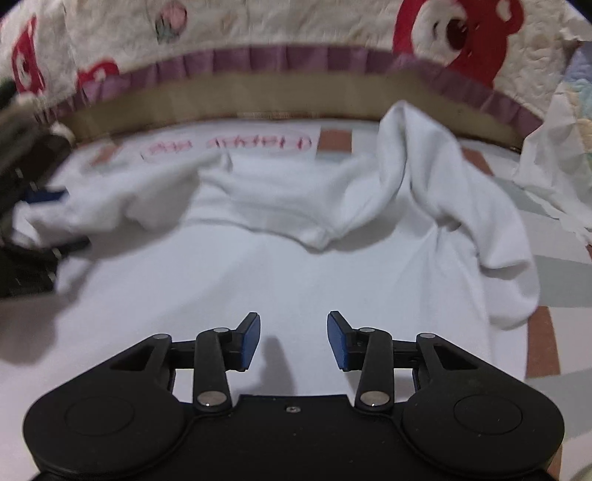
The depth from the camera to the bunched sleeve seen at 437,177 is 21.7 cm.
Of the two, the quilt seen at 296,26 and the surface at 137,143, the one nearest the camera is the quilt seen at 296,26.
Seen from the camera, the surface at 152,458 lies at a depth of 3.5 cm.
